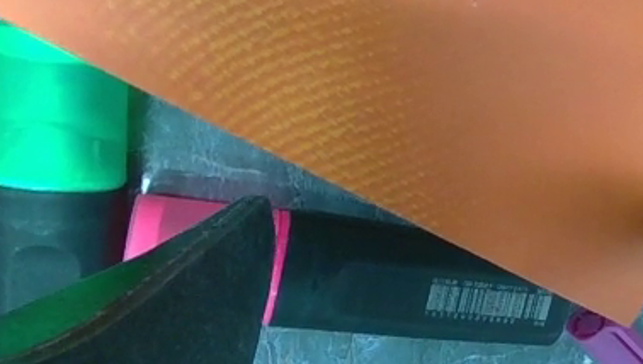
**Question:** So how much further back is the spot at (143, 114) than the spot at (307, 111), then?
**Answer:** 2 in.

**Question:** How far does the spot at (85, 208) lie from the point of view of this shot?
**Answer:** 6 in.

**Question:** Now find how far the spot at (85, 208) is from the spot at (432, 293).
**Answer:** 3 in.

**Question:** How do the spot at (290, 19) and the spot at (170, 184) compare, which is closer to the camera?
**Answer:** The spot at (290, 19).

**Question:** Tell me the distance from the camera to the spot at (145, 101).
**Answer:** 7 in.

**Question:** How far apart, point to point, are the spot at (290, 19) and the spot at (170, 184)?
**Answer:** 3 in.

